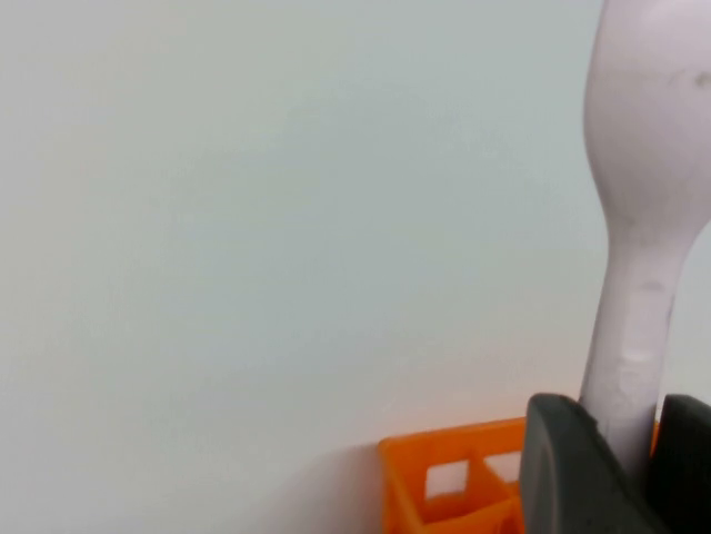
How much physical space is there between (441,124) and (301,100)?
0.09m

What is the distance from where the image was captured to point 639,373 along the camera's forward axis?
0.11 m

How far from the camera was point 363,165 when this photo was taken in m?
0.40

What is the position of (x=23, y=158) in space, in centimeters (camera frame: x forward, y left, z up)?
(35.0, 16.9, 6.1)

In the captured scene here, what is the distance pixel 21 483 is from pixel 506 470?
1.052 feet

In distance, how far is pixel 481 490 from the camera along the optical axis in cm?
45.7

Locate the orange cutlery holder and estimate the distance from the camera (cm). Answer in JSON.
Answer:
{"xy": [444, 490], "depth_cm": 47.6}

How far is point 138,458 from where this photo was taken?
1.396 ft

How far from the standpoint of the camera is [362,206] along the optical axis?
0.41 m

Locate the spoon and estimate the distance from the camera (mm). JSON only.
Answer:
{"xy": [650, 223], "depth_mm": 105}

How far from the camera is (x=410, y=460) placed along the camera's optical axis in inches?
18.15

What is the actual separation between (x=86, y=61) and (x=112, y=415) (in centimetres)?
20.5

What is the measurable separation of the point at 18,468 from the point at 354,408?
0.21 m

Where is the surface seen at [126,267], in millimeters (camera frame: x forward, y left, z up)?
(381, 128, 5)

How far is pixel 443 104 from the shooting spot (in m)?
0.40

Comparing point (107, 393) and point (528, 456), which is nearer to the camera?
point (528, 456)

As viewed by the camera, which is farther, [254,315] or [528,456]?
[254,315]

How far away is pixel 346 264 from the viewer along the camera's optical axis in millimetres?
419
